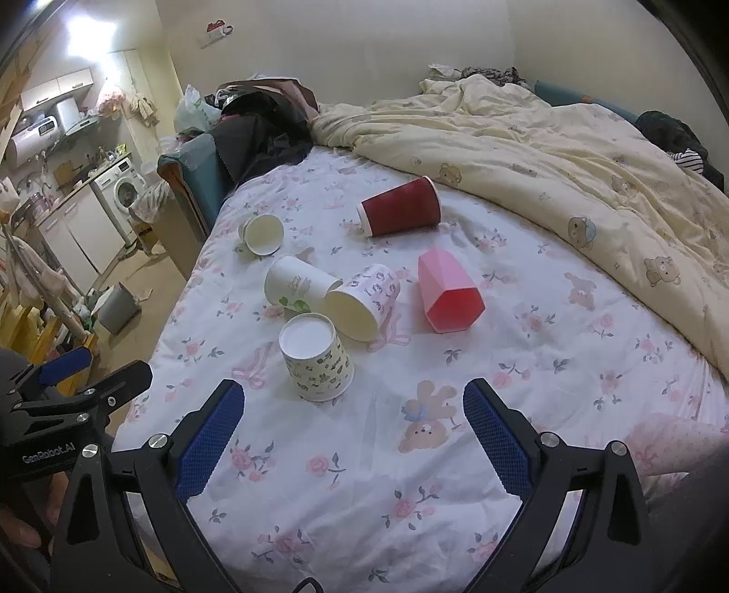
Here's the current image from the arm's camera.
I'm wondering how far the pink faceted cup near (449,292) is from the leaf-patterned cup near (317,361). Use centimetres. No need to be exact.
My estimate is 15 centimetres.
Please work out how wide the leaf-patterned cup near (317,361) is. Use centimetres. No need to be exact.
It measures about 6 centimetres.
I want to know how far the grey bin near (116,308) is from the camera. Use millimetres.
Depth: 1166 millimetres.
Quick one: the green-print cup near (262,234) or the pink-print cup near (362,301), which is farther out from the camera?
The green-print cup is further away.
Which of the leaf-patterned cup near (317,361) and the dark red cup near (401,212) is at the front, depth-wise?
The leaf-patterned cup is closest.
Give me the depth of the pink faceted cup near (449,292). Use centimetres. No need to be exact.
Somewhere near 27 centimetres.
